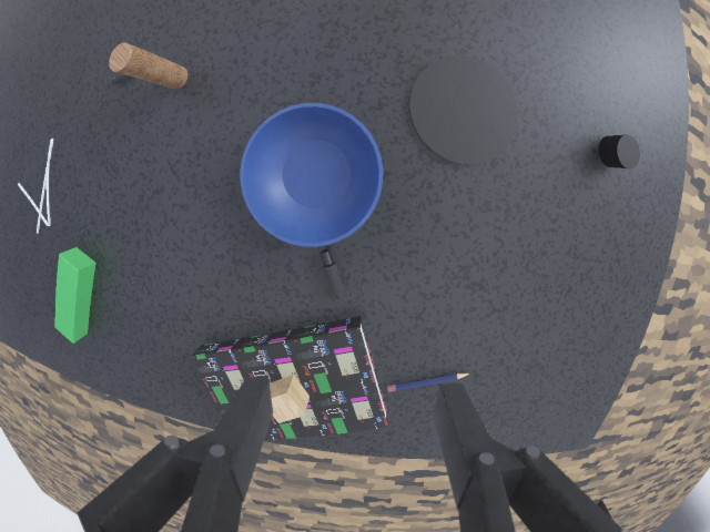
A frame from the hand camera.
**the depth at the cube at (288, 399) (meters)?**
About 0.286 meters

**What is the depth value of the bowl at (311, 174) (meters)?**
About 0.276 meters

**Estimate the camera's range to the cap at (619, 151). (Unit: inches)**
About 8.8 inches

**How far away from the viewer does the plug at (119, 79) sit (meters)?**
About 0.248 meters

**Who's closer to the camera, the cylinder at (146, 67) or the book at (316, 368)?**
The cylinder

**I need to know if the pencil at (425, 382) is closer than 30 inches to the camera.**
Yes

